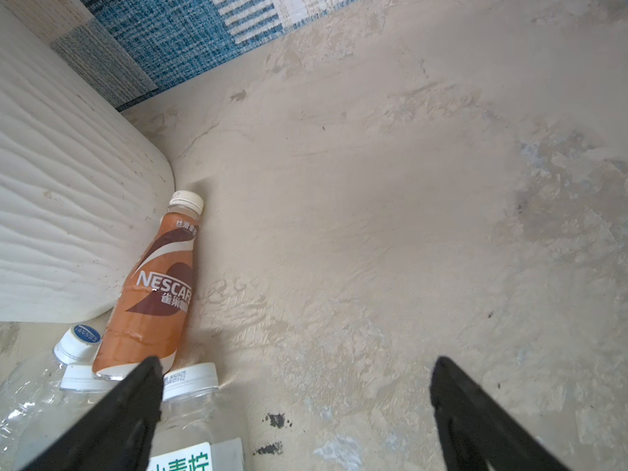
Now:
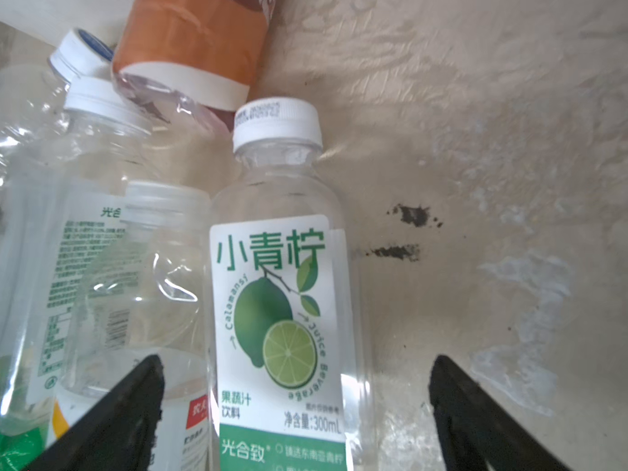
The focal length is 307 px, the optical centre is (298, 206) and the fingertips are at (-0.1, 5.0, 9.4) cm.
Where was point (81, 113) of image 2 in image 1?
[70, 390]
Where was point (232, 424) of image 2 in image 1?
out of view
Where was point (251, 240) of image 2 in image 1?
[169, 466]
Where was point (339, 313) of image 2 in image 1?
out of view
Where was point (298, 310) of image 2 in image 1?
out of view
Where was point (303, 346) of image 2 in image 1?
out of view
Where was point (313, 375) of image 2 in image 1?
out of view
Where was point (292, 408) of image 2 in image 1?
out of view
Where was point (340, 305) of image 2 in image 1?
out of view
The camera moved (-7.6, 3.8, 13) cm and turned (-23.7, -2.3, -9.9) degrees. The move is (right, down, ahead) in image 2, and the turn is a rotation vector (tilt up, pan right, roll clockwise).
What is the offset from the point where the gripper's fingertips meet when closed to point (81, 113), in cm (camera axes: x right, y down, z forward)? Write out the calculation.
Same point in image 1: (70, 390)
Lens distortion: small, but non-square pixels can throw off triangulation
Depth ≈ 14.7 cm
Right of the camera ≈ -10.4 cm
Down from the camera ≈ -4.2 cm
Offset = (right, down, depth) - fingertips = (-10.4, -4.2, 14.7) - (-0.1, 5.0, 9.4) = (-10.3, -9.2, 5.3) cm
Is that point where the fingertips would close? no
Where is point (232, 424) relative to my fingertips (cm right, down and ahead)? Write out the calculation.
Same point in image 1: out of view, so can't triangulate
Depth ≈ 12.2 cm
Right of the camera ≈ -2.6 cm
Down from the camera ≈ 8.1 cm
Offset = (right, down, depth) - fingertips = (-2.6, 8.1, 12.2) - (-0.1, 5.0, 9.4) = (-2.5, 3.1, 2.8) cm
Is that point where the fingertips would close? no
